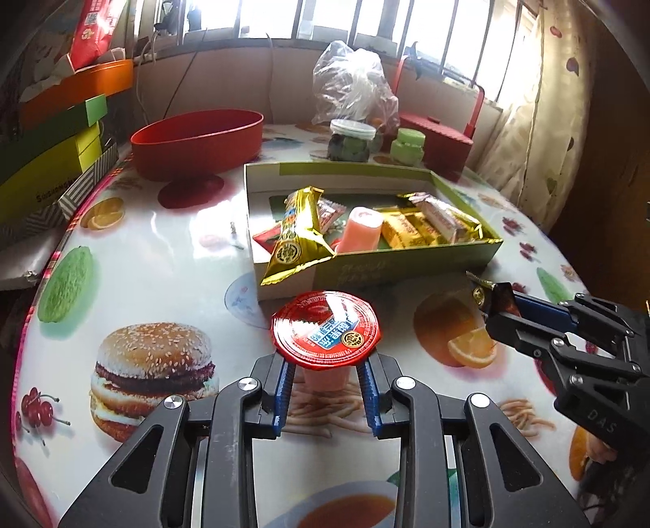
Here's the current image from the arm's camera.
Farther one, the green snack box near (406,264) or the spot at (380,102)?
(1) the spot at (380,102) (2) the green snack box near (406,264)
Answer:
(1)
What depth would a depth sensor at the camera report for the spot at (413,91)?
(1) 102 cm (2) 52 cm (3) 27 cm
Answer:
(2)
Does the spot at (456,257) lie farther from the camera than the spot at (194,283)?
(1) Yes (2) No
Answer:
(1)
How far off is the spot at (373,286) from whoever took this picture?
(1) 29 cm (2) 13 cm (3) 19 cm
Answer:
(3)
What is the Euclidean distance between the spot at (194,283) and the spot at (351,344)?
(1) 13 cm (2) 23 cm (3) 42 cm (4) 7 cm
Answer:
(1)
